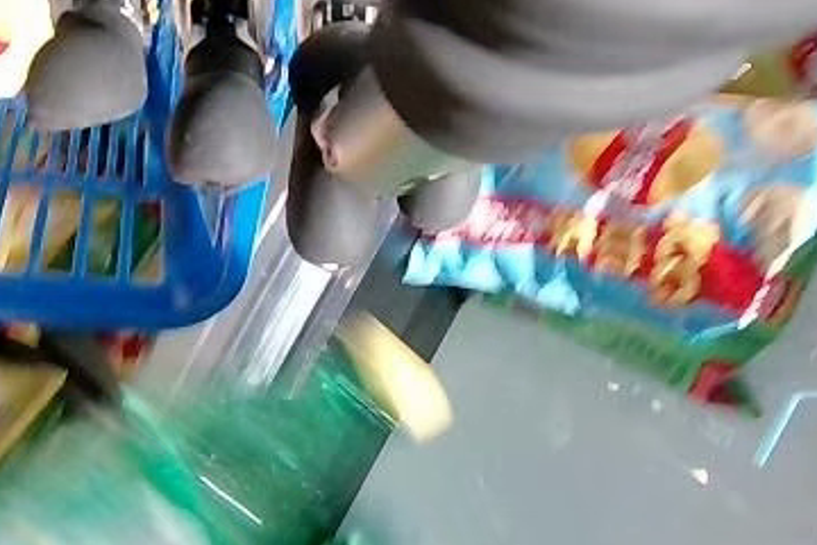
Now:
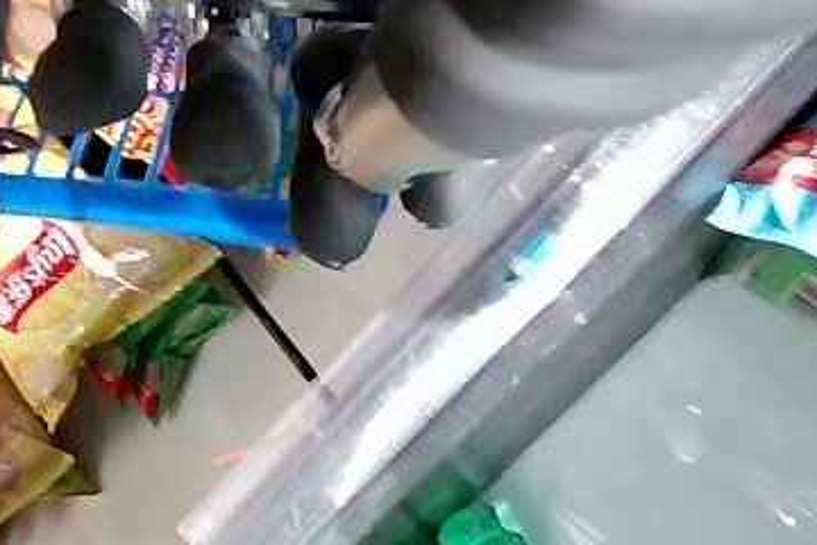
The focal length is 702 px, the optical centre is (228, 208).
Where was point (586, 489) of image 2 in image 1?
[415, 502]
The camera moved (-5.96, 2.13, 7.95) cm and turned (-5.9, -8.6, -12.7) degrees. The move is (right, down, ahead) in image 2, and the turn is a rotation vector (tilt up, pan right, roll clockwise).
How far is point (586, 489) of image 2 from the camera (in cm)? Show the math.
In image 1: (415, 502)
Lens distortion: small
Without the rotation = (415, 502) rotated by (5.9, 8.6, 12.7) degrees = (459, 477)
Parallax in x = 459 - 586 = -127 px
Pixels from centre = 459 - 228 = 231 px
Depth = (focal length * move right - pixels from centre * move ahead) / parallax = (702 * (-5.96) - 231 * 7.95) / (-127) = (-4183.92 - 1836.45) / (-127) = -6020.37 / (-127) = 47.4 cm
